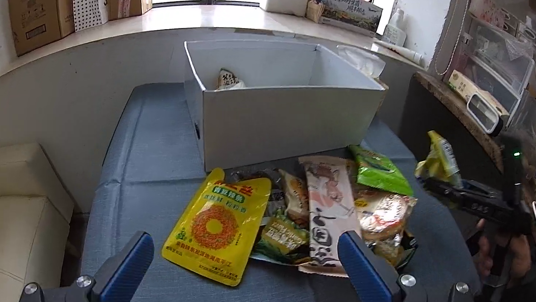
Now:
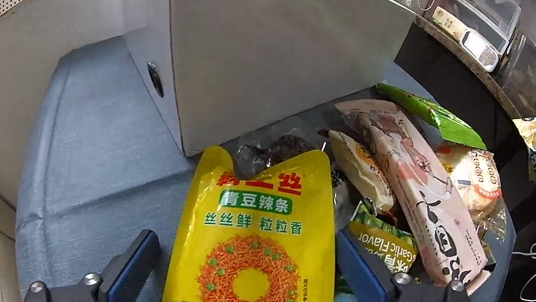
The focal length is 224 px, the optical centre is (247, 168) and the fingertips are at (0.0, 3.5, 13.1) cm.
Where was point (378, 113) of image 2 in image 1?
[321, 164]
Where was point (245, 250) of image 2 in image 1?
[216, 211]
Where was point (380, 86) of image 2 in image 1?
[349, 147]
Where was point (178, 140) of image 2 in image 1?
[203, 162]
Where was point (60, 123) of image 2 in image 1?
[137, 137]
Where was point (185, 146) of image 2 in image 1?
[205, 166]
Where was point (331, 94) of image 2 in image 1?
[305, 150]
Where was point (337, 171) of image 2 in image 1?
[282, 193]
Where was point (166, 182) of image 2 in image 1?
[192, 181]
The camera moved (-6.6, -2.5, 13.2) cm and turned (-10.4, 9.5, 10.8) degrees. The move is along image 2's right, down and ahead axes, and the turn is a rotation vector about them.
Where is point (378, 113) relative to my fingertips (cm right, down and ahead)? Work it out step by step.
Same point in image 1: (321, 164)
Lens distortion: too large to triangulate
Depth ≈ 15.4 cm
Right of the camera ≈ 10.5 cm
Down from the camera ≈ -4.4 cm
Offset = (right, down, depth) − fingertips = (10.5, -4.4, 15.4) − (0.0, 3.5, 13.1) = (10.5, -7.9, 2.3) cm
If I closed now, would that point be between the fingertips? no
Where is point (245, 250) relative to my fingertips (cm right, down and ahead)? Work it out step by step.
Same point in image 1: (216, 211)
Lens distortion: small
Without the rotation = (216, 211) rotated by (10.4, -9.5, -10.8) degrees = (183, 179)
Parallax in y = 179 − 250 = -71 px
Pixels from centre = 179 − 168 = 11 px
Depth = (focal length × move down − pixels from centre × move ahead) ÷ parallax = (224 × (-2.5) − 11 × 13.2) ÷ (-71) = (-560 − 145.2) ÷ (-71) = -705.2 ÷ (-71) = 9.9 cm
Right of the camera ≈ -0.1 cm
Down from the camera ≈ 3.8 cm
Offset = (right, down, depth) − fingertips = (-0.1, 3.8, 9.9) − (0.0, 3.5, 13.1) = (-0.1, 0.3, -3.2) cm
If I closed now, would that point be between the fingertips? maybe
